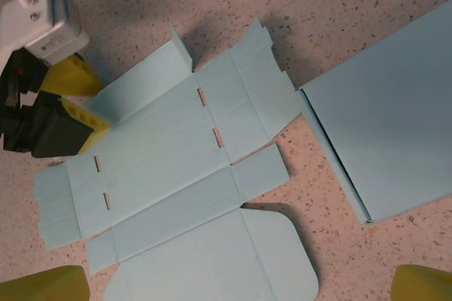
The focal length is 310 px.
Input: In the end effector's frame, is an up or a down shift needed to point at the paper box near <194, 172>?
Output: Down
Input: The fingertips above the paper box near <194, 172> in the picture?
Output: No
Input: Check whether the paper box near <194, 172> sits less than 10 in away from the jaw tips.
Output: Yes
